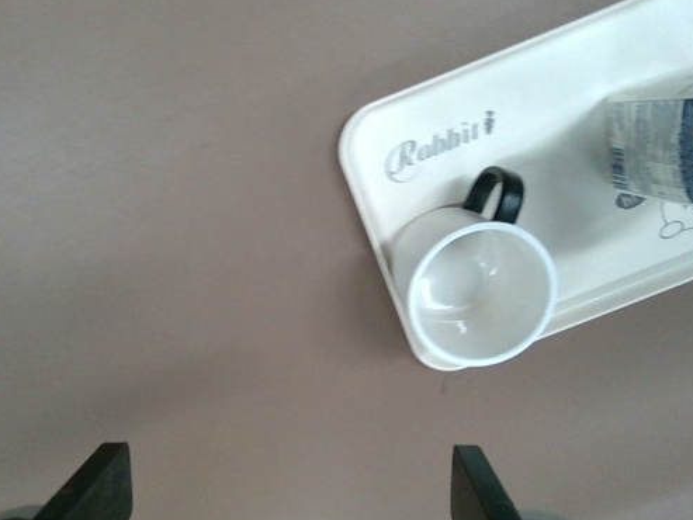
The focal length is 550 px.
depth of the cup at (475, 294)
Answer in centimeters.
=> 43.9 centimeters
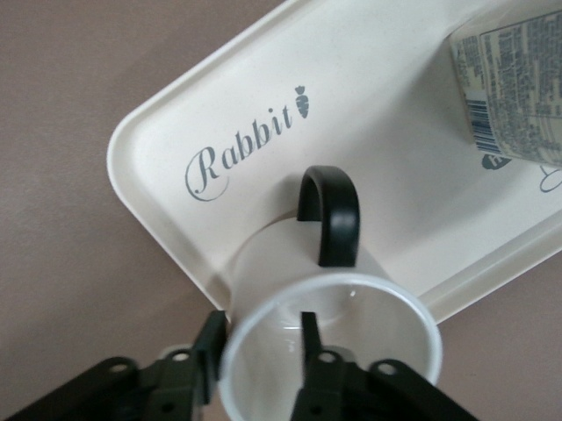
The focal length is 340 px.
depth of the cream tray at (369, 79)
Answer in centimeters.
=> 18.9 centimeters
